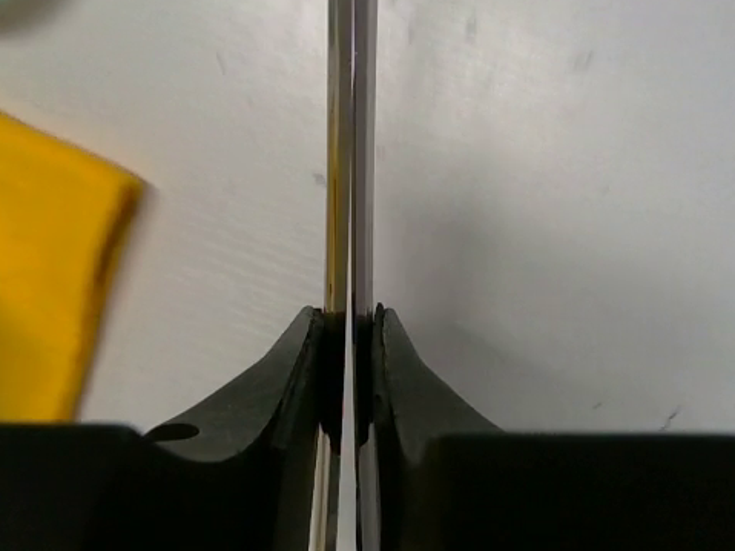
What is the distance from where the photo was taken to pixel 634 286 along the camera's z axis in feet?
0.623

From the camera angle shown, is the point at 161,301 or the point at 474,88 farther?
the point at 161,301

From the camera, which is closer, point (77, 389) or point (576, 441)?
point (576, 441)

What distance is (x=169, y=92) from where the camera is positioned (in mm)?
199

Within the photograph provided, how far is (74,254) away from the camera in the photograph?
0.676 ft

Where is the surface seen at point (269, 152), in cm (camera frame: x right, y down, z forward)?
(-3.2, -4.1, 19.9)

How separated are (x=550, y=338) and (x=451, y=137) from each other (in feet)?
0.239

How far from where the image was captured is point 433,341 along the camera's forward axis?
20.3cm

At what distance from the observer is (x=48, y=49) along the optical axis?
0.202m

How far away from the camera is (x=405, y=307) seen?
0.202m

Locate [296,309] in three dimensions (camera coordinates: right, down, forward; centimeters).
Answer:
(-2.4, 1.2, 20.8)

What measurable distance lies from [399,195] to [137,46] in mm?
101

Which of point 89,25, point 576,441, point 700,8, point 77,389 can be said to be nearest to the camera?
point 576,441

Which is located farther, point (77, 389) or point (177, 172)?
point (77, 389)

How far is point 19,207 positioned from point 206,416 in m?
0.162

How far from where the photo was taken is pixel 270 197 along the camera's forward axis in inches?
7.93

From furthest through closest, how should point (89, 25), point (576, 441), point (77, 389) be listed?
point (77, 389) → point (89, 25) → point (576, 441)

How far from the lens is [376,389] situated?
0.096 meters

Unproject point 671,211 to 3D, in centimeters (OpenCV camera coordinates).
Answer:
(9.4, -2.0, 18.4)

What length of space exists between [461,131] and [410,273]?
0.160ft

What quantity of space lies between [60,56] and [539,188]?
16.6cm

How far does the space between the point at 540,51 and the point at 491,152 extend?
34 mm

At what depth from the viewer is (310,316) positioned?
0.137 meters
